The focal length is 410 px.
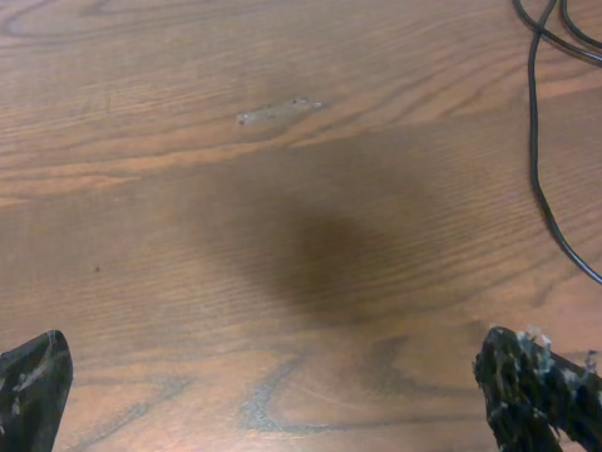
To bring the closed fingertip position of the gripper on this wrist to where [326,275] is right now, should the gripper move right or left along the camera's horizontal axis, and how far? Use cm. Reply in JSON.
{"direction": "right", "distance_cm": 2.8}

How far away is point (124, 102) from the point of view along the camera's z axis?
39.8cm

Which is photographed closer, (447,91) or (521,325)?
(521,325)

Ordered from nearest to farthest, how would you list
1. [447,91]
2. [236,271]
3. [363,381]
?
1. [363,381]
2. [236,271]
3. [447,91]

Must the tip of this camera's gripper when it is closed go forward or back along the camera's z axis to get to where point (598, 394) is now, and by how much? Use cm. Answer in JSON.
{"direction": "back", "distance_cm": 2.6}

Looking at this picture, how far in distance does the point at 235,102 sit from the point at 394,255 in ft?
0.693

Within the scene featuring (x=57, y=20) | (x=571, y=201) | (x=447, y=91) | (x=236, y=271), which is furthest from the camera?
(x=57, y=20)

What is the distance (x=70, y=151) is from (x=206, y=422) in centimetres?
27.8

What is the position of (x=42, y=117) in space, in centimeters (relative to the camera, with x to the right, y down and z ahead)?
(-26.4, -11.1, 39.2)

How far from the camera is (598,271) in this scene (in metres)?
0.325

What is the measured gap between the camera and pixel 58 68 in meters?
0.419

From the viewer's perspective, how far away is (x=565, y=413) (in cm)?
7.0

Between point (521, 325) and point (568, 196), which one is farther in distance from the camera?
point (568, 196)

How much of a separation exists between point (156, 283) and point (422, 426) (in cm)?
22.1

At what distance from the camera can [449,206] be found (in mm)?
348

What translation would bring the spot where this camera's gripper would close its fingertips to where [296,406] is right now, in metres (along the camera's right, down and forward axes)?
(0.005, 0.092, 0.191)

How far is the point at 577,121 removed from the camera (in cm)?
38.3

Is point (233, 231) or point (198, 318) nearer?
point (198, 318)

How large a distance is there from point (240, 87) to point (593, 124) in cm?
32.5

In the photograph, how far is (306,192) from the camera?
1.163 feet

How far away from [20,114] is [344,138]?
0.330m

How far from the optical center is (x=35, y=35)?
1.444ft

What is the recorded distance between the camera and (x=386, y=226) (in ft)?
1.119

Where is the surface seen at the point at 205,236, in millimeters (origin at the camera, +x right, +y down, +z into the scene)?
(-81, 9, 338)

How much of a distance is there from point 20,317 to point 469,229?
0.370m

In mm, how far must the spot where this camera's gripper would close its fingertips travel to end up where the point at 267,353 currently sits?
215

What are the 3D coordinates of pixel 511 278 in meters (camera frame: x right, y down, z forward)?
(0.159, 0.040, 0.323)
